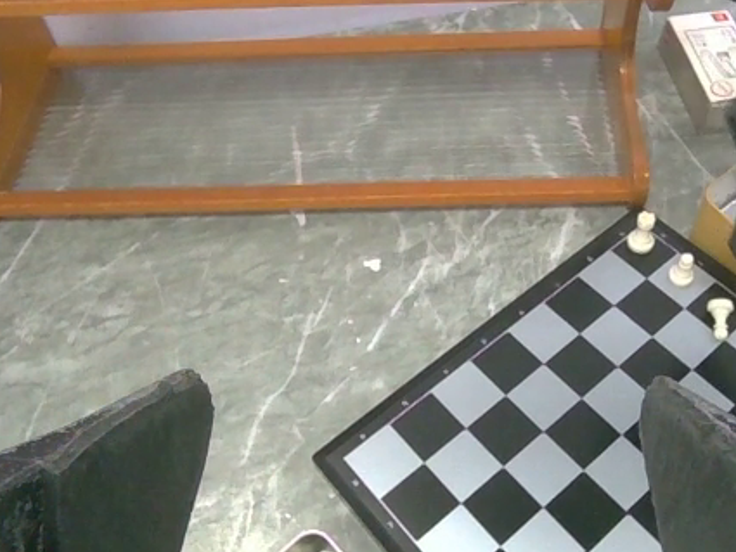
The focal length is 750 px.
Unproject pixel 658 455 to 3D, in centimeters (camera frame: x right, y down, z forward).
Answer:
(5.2, 3.2, 12.8)

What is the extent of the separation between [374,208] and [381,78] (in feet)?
0.477

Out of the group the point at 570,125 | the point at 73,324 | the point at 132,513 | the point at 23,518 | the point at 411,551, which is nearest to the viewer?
the point at 23,518

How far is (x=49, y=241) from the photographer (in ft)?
1.889

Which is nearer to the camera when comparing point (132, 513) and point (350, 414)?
point (132, 513)

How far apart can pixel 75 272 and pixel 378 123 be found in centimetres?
25.2

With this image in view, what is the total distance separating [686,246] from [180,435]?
1.404 ft

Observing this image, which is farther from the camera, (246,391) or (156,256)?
(156,256)

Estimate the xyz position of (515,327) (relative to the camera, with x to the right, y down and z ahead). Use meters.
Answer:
(0.093, 0.033, 0.462)

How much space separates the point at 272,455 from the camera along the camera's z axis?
45.1cm

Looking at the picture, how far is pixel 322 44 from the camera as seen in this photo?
26.10 inches

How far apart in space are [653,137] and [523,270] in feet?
0.548

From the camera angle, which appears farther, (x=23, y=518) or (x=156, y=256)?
(x=156, y=256)

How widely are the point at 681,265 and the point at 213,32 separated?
44.5 cm

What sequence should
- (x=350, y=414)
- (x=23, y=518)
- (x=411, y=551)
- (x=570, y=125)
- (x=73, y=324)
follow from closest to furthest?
1. (x=23, y=518)
2. (x=411, y=551)
3. (x=350, y=414)
4. (x=73, y=324)
5. (x=570, y=125)

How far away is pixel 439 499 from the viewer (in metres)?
0.405

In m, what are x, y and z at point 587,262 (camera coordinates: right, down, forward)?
(0.147, -0.009, 0.485)

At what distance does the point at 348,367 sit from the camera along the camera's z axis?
0.480 m

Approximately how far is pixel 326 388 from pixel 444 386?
7.7cm

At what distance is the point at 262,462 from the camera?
0.449 metres

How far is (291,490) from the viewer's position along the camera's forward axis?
1.433 feet

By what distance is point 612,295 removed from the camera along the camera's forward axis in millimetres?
467

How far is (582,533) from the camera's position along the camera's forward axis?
0.382 m
